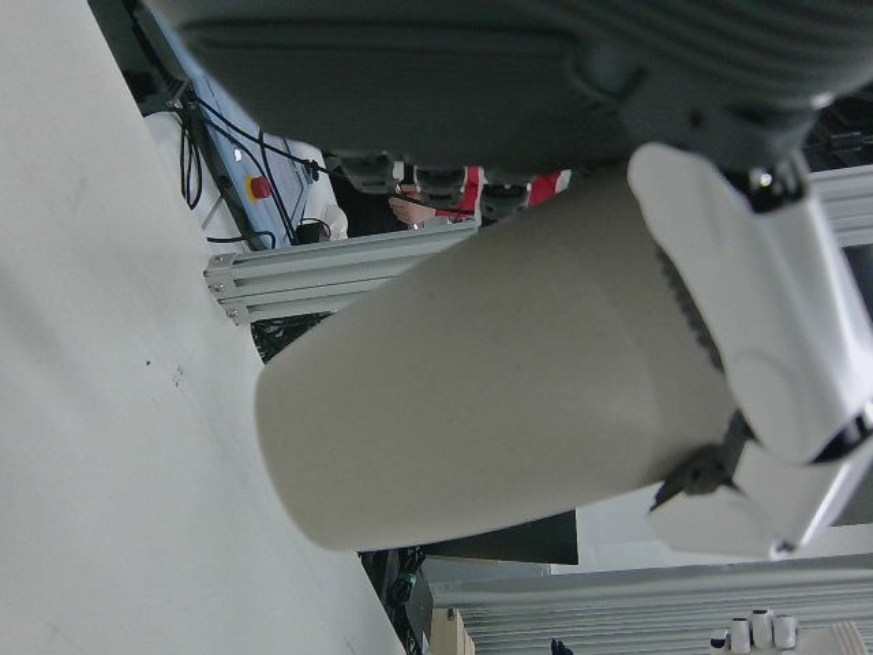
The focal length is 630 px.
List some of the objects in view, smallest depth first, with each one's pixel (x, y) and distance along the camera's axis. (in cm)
1. aluminum profile beam: [326, 276], 57.7 cm
2. red emergency stop button: [259, 187], 81.8 cm

